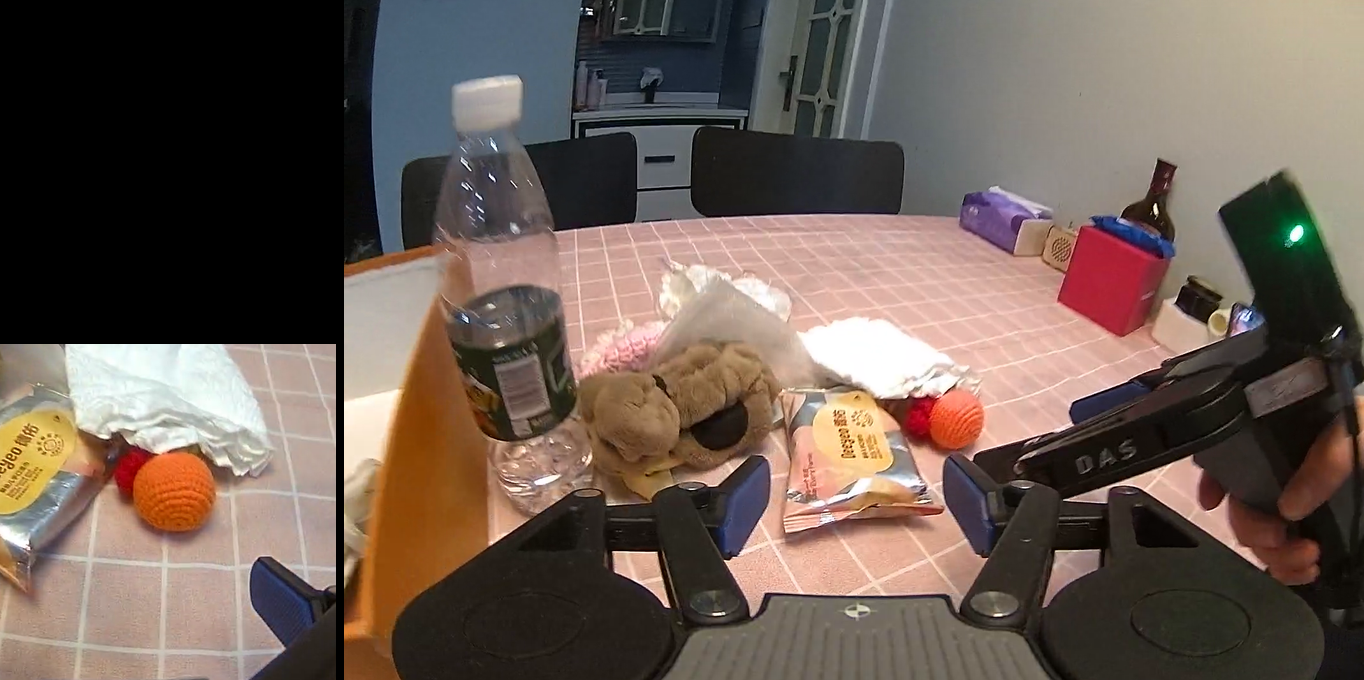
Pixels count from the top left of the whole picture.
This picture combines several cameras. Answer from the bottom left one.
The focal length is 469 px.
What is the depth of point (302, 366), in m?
0.344
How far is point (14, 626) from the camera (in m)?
0.212
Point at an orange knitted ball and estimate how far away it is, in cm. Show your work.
Position in the image: (173, 491)
Edges: (131, 499), (216, 486)
Apparent size = √((216 − 131)² + (499 − 486)²) = 86 px
Real size ≈ 4.3 cm
Depth = focal length × real size ÷ apparent size = 469 × 4.3 ÷ 86 = 23.4 cm
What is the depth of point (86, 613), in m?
0.219
